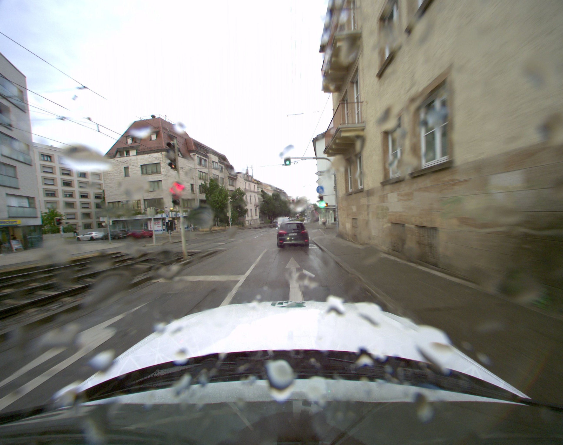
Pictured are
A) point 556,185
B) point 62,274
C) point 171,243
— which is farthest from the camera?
point 171,243

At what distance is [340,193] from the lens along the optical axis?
1415 cm

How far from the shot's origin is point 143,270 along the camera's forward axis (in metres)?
8.11

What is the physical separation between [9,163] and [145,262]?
23.6 metres

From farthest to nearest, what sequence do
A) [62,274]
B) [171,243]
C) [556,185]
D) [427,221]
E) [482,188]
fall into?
[171,243], [62,274], [427,221], [482,188], [556,185]

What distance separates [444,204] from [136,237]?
1559 inches

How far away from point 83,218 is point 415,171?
77.4 m

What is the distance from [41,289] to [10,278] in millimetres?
3614

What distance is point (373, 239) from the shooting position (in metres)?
8.84

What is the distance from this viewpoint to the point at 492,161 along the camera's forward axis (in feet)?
11.6

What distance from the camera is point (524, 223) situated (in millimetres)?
3110

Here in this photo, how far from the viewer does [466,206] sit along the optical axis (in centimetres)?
411

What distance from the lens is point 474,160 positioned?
3.88 meters

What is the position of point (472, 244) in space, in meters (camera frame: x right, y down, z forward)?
(3.60, 0.43, 4.06)

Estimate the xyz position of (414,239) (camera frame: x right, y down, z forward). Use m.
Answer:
(3.63, 0.49, 5.92)

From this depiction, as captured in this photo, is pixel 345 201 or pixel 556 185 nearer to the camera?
pixel 556 185

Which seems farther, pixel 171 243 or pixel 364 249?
pixel 171 243

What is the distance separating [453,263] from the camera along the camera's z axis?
4514 millimetres

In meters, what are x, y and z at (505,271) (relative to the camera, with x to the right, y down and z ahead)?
(3.58, 0.81, 3.43)

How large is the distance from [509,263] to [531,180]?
1.29 meters

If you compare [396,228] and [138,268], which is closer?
[396,228]

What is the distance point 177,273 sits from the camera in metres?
6.69

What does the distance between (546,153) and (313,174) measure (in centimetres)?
1287
